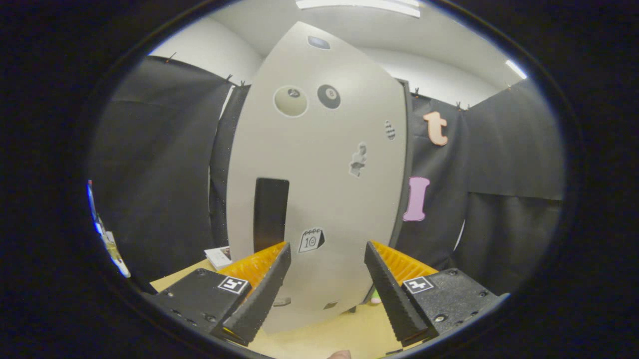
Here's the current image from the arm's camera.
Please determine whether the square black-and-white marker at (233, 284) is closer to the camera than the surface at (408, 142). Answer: yes
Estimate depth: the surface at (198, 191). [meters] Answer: 0.817 m
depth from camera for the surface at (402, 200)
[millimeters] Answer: 376 mm
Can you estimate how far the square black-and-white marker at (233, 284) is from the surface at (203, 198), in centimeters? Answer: 108.3 cm
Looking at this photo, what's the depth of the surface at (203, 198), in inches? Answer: 33.8 in
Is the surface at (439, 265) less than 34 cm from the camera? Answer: no
